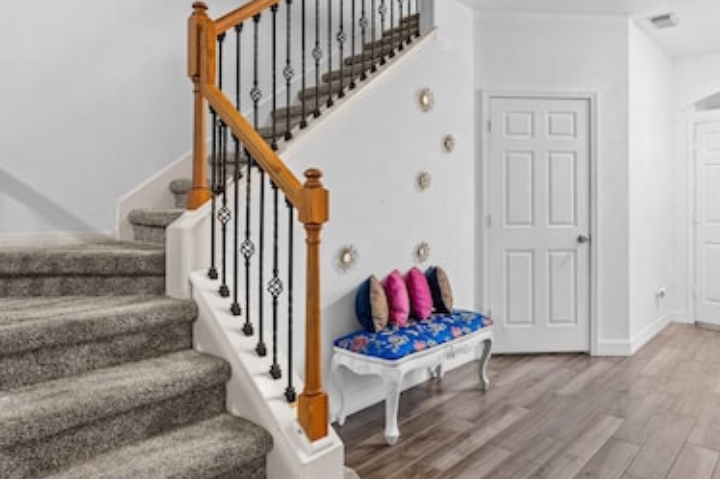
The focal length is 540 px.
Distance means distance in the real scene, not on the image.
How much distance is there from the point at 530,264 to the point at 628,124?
1390 millimetres

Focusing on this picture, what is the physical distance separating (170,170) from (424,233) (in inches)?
68.1

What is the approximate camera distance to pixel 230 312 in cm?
231

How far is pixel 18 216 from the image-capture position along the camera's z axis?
312 cm

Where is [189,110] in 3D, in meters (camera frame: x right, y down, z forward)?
(-1.12, -0.87, 3.65)

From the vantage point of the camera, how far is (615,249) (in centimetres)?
431

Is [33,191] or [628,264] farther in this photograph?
[628,264]

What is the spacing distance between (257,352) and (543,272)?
2.87 metres

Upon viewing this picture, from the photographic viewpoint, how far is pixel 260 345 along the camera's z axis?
2202 millimetres

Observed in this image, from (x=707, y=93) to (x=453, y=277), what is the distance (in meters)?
3.37

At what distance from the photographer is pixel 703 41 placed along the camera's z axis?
15.4ft

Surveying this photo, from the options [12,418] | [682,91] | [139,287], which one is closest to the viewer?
[12,418]

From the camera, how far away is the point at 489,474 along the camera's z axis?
2500mm

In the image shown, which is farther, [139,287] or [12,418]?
[139,287]

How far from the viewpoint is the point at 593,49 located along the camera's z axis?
4.26m

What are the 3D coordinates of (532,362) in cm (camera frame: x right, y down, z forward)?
(132, 93, 415)

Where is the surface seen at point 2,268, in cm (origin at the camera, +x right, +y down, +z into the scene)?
(-154, 12, 248)

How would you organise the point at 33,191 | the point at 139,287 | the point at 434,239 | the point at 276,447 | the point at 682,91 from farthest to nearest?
1. the point at 682,91
2. the point at 434,239
3. the point at 33,191
4. the point at 139,287
5. the point at 276,447

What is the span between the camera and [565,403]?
10.9 feet

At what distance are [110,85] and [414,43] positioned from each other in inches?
78.1

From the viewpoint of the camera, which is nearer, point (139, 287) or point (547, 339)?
point (139, 287)

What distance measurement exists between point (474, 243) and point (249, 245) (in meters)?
2.35

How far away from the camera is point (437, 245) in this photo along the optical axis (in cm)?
388
